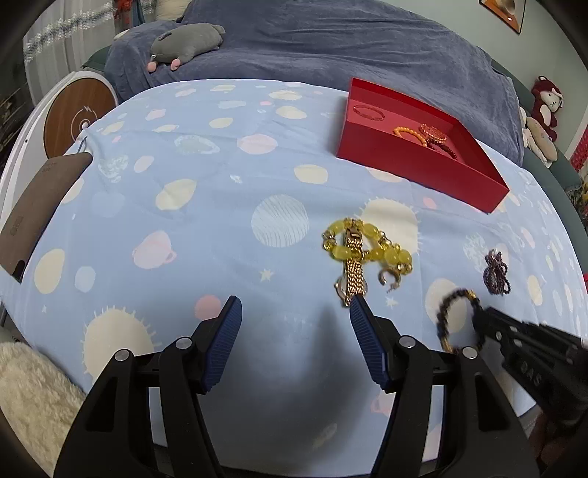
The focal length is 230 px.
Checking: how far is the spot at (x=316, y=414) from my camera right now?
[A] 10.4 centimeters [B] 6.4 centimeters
[A]
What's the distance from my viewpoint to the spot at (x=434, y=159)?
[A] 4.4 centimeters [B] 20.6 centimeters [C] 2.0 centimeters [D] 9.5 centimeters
[B]
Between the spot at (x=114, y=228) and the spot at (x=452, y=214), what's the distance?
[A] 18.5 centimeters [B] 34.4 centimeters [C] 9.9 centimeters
[B]
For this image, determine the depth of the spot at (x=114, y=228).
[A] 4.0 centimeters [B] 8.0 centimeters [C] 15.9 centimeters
[C]
